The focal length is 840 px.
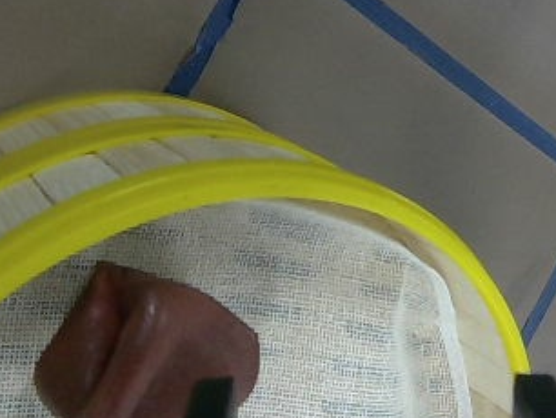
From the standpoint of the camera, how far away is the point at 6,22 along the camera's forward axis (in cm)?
29.2

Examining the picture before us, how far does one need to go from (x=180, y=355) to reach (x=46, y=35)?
0.136 m

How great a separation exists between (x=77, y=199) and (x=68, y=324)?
4.1 cm

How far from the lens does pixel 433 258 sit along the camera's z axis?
271mm

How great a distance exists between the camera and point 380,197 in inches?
9.50

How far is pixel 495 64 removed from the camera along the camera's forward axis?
396 millimetres

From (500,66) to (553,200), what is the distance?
0.085 m

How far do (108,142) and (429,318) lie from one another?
0.418 ft

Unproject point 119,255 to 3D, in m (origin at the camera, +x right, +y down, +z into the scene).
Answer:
(-0.043, 0.012, 0.233)

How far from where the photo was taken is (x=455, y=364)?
12.09 inches

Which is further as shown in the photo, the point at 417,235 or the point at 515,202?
the point at 515,202

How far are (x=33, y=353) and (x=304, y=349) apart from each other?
0.285 ft

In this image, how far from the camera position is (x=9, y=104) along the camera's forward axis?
30.0 centimetres

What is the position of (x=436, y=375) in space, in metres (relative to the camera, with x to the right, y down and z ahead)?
(0.057, 0.059, 0.306)

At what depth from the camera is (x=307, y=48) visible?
0.348 m

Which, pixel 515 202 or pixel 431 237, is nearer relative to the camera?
pixel 431 237

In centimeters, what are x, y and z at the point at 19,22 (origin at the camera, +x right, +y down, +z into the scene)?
(-9.1, -6.5, 29.4)

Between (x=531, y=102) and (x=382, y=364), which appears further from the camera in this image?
(x=531, y=102)

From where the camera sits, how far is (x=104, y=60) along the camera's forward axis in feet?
1.019

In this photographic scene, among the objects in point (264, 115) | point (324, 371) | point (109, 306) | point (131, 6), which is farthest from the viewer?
point (264, 115)

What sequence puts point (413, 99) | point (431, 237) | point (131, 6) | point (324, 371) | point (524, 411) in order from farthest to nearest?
point (413, 99)
point (131, 6)
point (324, 371)
point (431, 237)
point (524, 411)

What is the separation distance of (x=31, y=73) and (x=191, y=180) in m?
0.119

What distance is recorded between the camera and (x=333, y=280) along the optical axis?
0.271 meters
